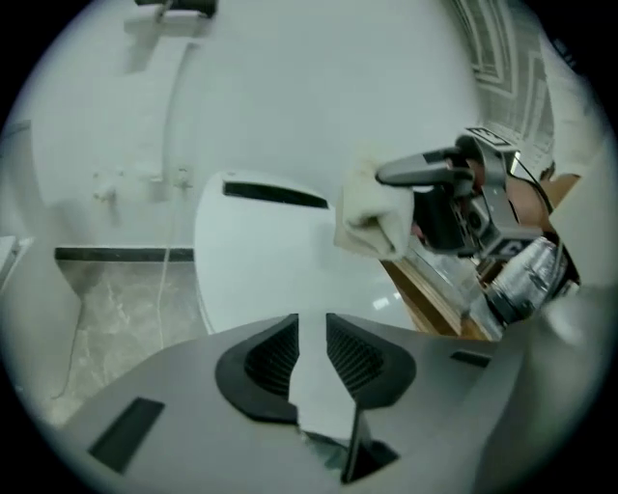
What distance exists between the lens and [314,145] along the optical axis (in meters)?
0.56

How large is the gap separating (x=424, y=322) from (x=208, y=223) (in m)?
1.30

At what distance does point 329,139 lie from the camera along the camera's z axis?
0.56 metres

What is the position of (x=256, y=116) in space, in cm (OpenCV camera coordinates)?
(-19.4, -46.7, 40.2)

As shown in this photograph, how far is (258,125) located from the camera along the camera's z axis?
42.8cm

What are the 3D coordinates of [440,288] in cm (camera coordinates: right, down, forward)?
(113.5, 36.7, 99.4)

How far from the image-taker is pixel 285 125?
465 millimetres

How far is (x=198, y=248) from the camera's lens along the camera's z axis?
179 mm

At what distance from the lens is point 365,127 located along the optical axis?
0.58 meters

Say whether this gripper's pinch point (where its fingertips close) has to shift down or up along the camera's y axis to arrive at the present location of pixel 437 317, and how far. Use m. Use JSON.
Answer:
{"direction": "down", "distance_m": 0.467}

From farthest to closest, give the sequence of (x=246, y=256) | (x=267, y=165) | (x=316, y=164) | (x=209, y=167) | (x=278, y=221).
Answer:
(x=316, y=164) → (x=267, y=165) → (x=209, y=167) → (x=278, y=221) → (x=246, y=256)

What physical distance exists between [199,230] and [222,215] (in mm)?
52

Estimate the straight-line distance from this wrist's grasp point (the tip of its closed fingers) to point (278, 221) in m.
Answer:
0.23

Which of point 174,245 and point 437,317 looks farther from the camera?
point 437,317

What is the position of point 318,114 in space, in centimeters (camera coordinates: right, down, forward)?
(3.2, -54.1, 47.6)

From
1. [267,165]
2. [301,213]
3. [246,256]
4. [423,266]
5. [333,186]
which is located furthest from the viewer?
[423,266]

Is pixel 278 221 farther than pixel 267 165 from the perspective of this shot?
No

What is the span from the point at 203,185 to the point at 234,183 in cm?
32.2

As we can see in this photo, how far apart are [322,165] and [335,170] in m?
0.08

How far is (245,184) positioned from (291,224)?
5.62 inches

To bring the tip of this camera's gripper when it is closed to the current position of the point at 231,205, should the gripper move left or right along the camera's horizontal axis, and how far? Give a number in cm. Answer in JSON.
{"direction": "left", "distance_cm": 16.5}

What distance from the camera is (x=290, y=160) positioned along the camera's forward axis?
56.3 cm

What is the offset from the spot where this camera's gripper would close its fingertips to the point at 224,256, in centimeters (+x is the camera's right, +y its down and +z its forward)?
(-13.3, -3.9, 8.3)

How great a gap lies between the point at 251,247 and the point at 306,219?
163 mm

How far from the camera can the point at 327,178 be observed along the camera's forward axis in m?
0.69

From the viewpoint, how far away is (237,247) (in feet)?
0.70

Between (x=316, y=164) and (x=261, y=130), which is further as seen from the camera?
(x=316, y=164)
